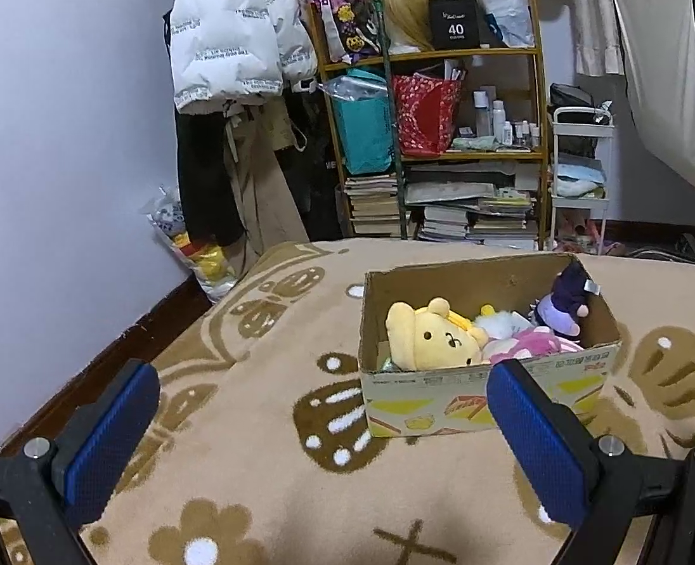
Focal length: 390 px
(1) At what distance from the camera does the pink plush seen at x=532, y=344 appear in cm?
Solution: Around 32.3 cm.
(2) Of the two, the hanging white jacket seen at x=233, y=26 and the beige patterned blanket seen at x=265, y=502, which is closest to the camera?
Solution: The beige patterned blanket is nearer the lens.
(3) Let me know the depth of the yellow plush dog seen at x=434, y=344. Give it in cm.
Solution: 32.0 cm.
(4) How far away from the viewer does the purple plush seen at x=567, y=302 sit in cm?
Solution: Maybe 36.7 cm.
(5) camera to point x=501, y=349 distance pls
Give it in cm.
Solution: I'd estimate 35.0 cm.
